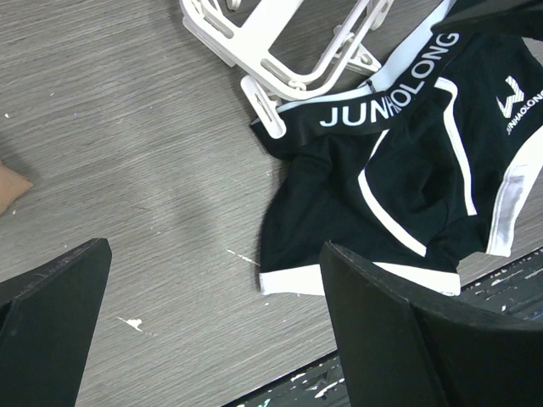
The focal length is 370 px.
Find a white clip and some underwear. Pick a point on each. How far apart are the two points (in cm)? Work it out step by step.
White clip: pixel (265, 105), depth ≈ 28.4 cm
Underwear: pixel (370, 197), depth ≈ 32.2 cm
Offset across the image ≈ 12.0 cm
Depth offset = 32.2 - 28.4 = 3.8 cm
Total distance = √(offset across the image² + depth offset²) = √(12.0² + 3.8²) = 12.6 cm
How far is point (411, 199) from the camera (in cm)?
33.2
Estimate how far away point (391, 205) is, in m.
0.328
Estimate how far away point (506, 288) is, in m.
0.369
